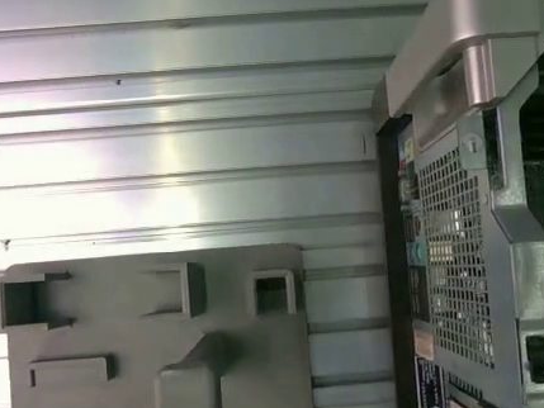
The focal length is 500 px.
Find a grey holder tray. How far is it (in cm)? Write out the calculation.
Pixel: (254, 369)
Edges: (12, 406), (310, 369)
Span in pixels = √((310 - 12)² + (406 - 369)²) = 300 px
Physical span ≈ 21.6 cm
Depth = focal length · physical span / span in pixels = 500 · 21.6 / 300 = 36.0 cm
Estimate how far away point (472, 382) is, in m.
0.259
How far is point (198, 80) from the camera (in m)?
0.377
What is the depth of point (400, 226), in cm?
35.7
